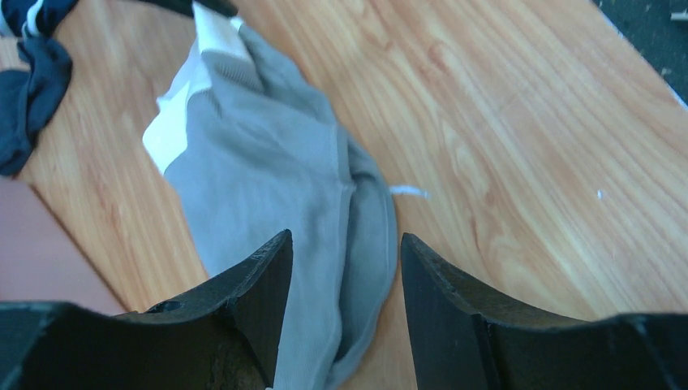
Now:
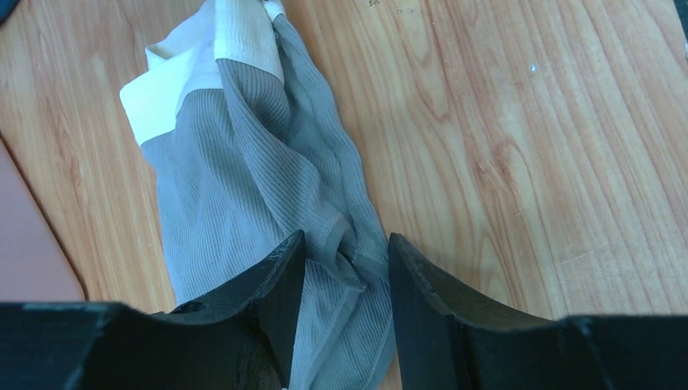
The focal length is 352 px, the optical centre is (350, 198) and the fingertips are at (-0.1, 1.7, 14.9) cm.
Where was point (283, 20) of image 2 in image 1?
[246, 29]
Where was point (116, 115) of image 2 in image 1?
[144, 155]
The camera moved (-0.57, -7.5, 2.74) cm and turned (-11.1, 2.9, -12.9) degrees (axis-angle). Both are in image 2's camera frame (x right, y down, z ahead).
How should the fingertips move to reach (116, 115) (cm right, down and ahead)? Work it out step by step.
In image 1: (144, 155)
Lens distortion: small
Without the rotation = (144, 155) rotated by (11.1, -2.9, 12.9) degrees = (131, 29)
Disparity in y = 29 - 115 = -86 px
Pixels from centre = 29 - 198 = -169 px
Depth = (focal length × move down - pixels from centre × move ahead) / disparity = (352 × (-7.5) - (-169) × 2.74) / (-86) = (-2640 - (-463.06)) / (-86) = -2176.94 / (-86) = 25.3 cm
Right of the camera ≈ -17.0 cm
Down from the camera ≈ -6.0 cm
From the fingertips = (right, down, depth) - fingertips = (-17.0, -6.0, 25.3) - (-0.1, 1.7, 14.9) = (-16.9, -7.7, 10.4) cm
Would closing now pinch that exact spot? no
